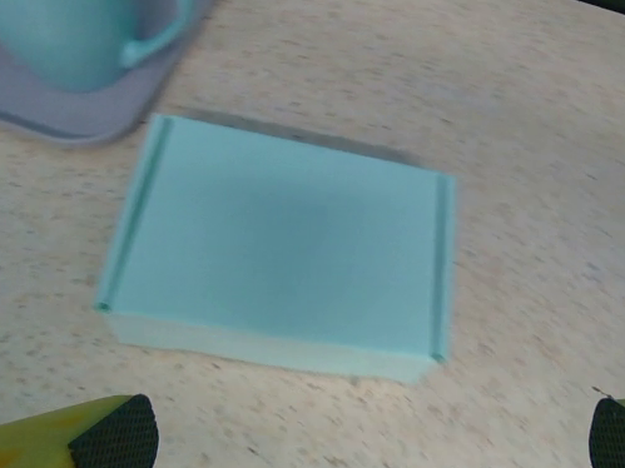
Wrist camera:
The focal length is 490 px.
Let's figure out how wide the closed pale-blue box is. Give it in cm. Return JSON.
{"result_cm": 15.5}
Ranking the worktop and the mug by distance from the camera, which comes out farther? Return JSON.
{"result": "worktop"}
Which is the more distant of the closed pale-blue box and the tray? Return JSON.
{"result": "tray"}
